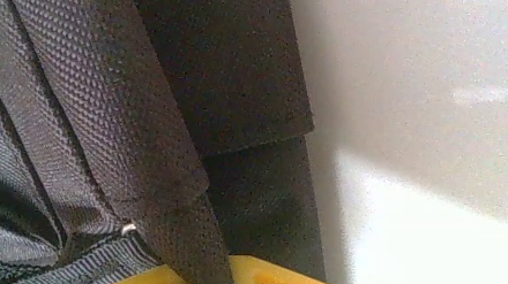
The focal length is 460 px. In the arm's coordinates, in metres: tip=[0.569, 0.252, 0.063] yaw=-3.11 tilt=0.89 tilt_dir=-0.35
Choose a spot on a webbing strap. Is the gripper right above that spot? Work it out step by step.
Webbing strap: at (201, 258)
Spot straight below the gripper: (298, 237)
Offset right in the image: about 0.010 m (measured parallel to the ground, though from here the point appears left of the landing spot)
Offset up in the image: about 0.013 m (measured parallel to the ground, though from here the point appears below the landing spot)
Image right, in the arm's axes = (cos(yaw), sin(yaw)) = (cos(-3.11), sin(-3.11)) = (-1.000, -0.032)
Image up, in the arm's axes = (-sin(yaw), cos(yaw)) = (0.032, -1.000)
Move = offset right * image right + offset up * image up = 0.010 * (-1.000, -0.032) + 0.013 * (0.032, -1.000) = (-0.010, -0.013) m
New position = tip + move = (0.569, 0.252) + (-0.010, -0.013) = (0.559, 0.239) m
Distance to move = sqrt((-0.010)^2 + (-0.013)^2) = 0.016 m
Lined up (within 0.02 m)? 0.016 < 0.02, so yes
